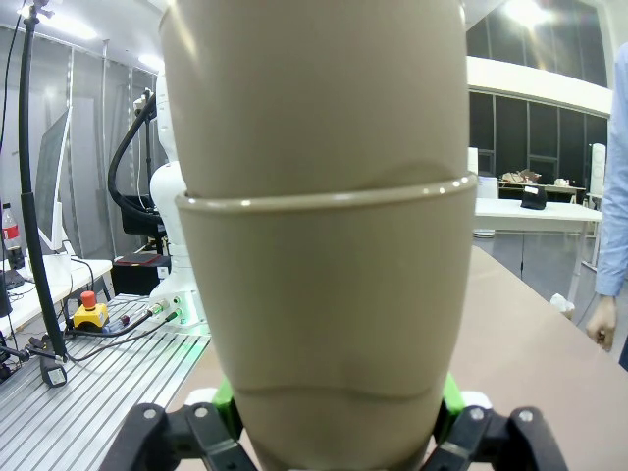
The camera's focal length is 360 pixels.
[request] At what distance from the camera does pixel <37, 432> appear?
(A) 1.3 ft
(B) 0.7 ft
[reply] (A)
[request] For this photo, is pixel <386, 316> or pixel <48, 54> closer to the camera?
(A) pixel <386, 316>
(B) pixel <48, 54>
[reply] (A)
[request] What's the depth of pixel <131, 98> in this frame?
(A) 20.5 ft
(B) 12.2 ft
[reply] (B)
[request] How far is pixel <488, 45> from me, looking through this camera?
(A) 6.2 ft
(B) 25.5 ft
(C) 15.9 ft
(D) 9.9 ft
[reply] (C)
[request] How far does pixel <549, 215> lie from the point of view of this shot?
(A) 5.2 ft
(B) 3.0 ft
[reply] (A)
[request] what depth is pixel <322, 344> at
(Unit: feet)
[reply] 0.2 ft.
